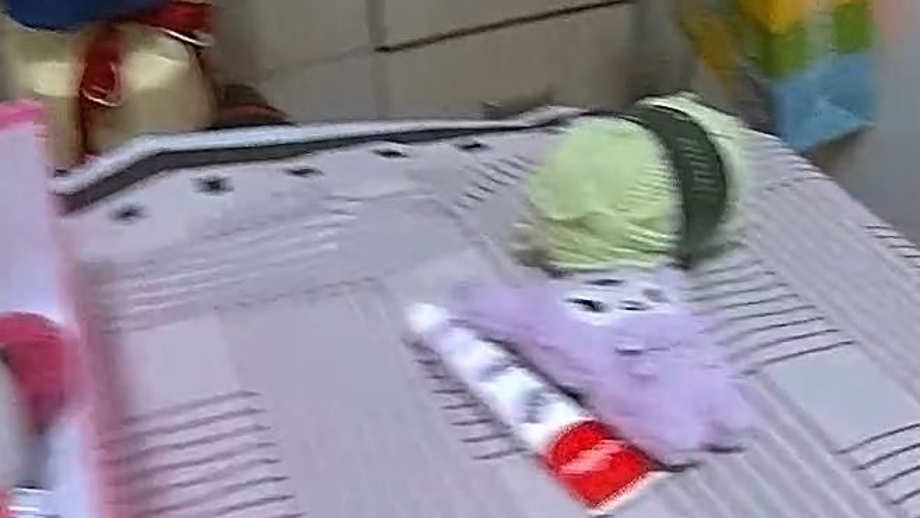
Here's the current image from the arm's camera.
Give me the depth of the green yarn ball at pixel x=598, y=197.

44.9 cm

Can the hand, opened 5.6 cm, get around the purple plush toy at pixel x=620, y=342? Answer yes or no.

no

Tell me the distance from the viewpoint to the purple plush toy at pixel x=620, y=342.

40.4 cm

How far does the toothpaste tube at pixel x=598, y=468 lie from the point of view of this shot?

38.6 cm

